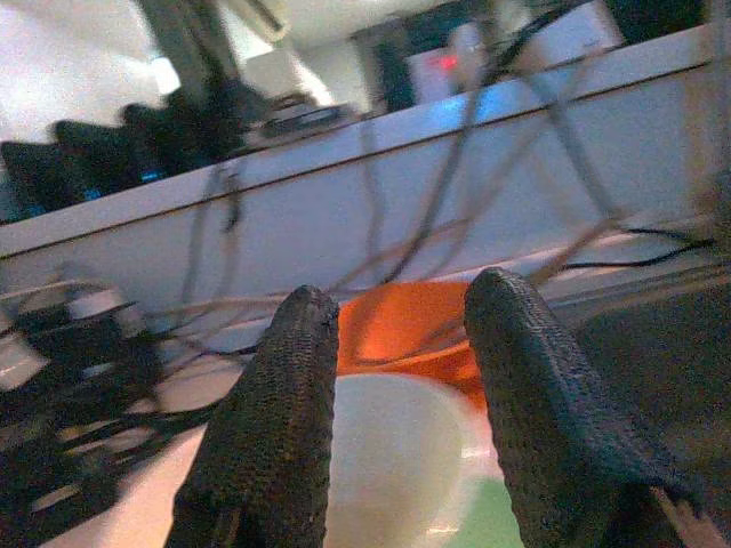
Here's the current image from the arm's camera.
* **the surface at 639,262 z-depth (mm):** 524
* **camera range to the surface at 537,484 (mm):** 65
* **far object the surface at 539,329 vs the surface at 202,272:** surface at 202,272
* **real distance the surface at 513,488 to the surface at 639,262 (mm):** 537
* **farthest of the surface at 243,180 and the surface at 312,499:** surface at 243,180
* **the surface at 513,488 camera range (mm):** 74
